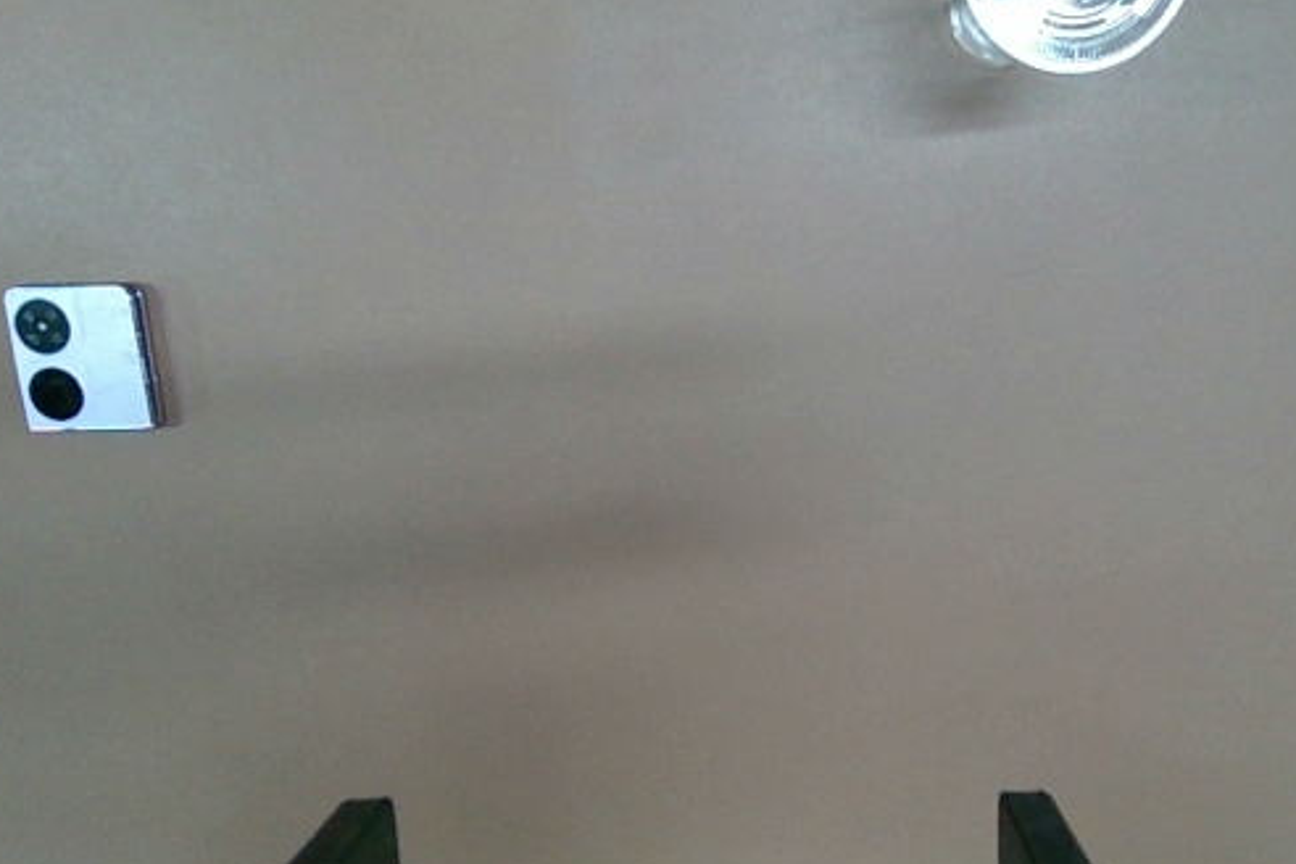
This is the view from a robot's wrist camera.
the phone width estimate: 81 mm.
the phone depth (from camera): 590 mm.
